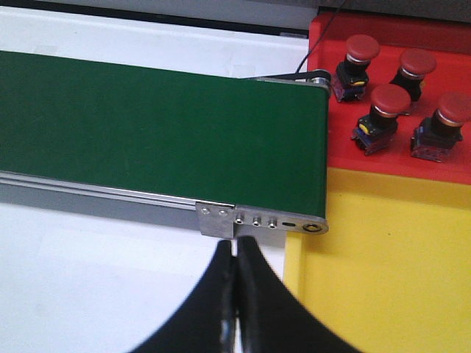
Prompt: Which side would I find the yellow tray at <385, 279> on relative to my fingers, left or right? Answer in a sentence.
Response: For alignment with the yellow tray at <385, 279>, the direction of travel is right.

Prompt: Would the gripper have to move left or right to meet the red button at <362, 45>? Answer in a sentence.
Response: Compared with the jaws, the red button at <362, 45> is off to the right.

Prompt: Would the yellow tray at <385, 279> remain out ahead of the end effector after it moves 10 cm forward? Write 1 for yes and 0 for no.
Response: 1

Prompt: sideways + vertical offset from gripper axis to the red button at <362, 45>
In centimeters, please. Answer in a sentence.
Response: To center the red button at <362, 45> on the tool axis, the gripper moves 13.6 cm to the right and 5.6 cm up.

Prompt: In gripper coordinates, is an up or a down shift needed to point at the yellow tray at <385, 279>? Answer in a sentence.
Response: In gripper coordinates, pointing straight at the yellow tray at <385, 279> requires the gripper to move down.

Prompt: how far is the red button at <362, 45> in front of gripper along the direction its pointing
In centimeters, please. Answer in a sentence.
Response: To be level with the red button at <362, 45>, the gripper must still advance 32.4 cm.

